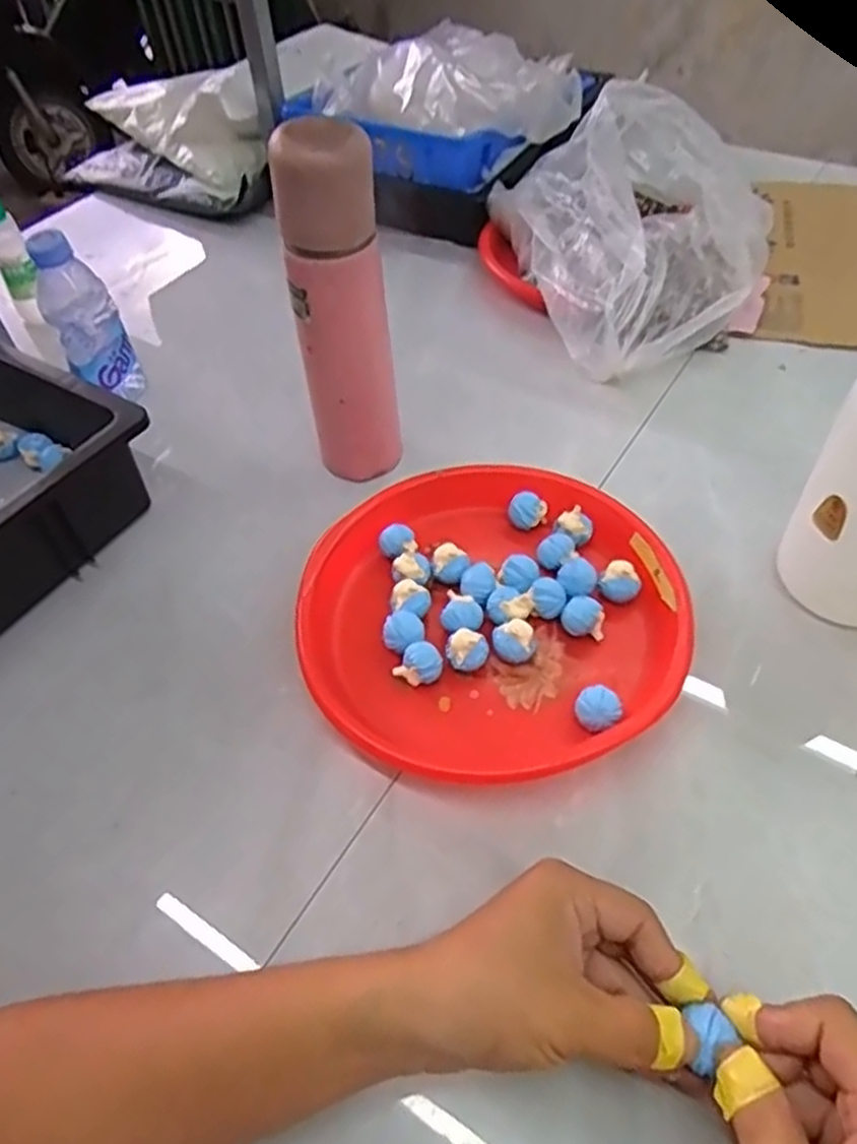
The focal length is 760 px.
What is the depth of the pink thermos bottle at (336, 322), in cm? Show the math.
Opposite edges: (315, 115), (354, 482)
Real span ≈ 26.3 cm
Apparent span = sqrt((354 - 315)^2 + (482 - 115)^2) = 369 px
Depth = focal length * real span / apparent span = 760 * 26.3 / 369 = 54.2 cm
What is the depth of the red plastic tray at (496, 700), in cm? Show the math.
Opposite edges: (293, 623), (694, 623)
Real span ≈ 27.4 cm
Apparent span = 694 - 293 = 401 px
Depth = focal length * real span / apparent span = 760 * 27.4 / 401 = 51.9 cm
